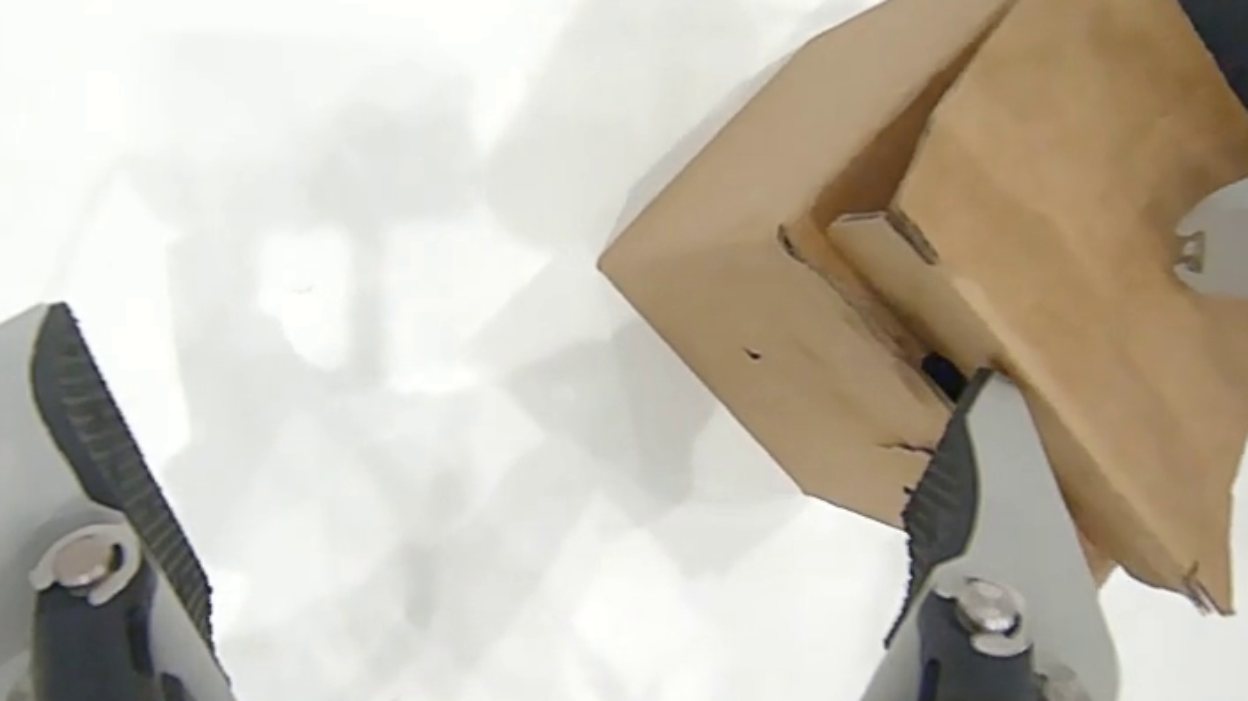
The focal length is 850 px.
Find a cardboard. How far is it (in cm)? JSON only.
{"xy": [971, 173], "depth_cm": 11.4}
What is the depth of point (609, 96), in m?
0.194
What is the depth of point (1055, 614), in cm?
8.6
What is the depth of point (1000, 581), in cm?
8.7
